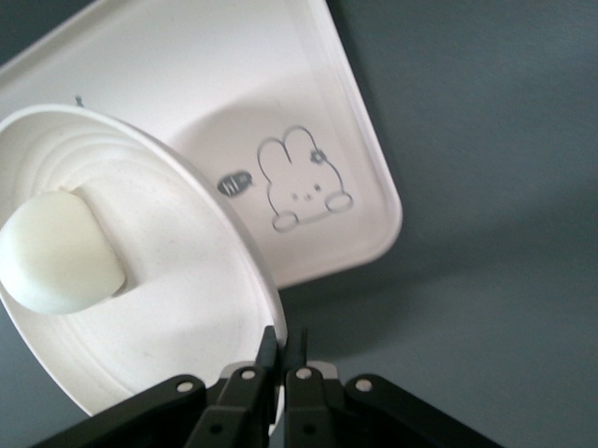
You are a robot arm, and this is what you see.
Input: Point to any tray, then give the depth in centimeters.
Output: (308, 122), 23.4 cm
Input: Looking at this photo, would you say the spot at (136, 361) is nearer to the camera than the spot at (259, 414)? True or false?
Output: False
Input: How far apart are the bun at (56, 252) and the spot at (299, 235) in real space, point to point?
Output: About 14.4 cm
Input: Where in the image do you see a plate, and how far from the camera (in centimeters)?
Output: (178, 318), 19.1 cm
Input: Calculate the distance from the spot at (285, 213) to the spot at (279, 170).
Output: About 3.0 cm
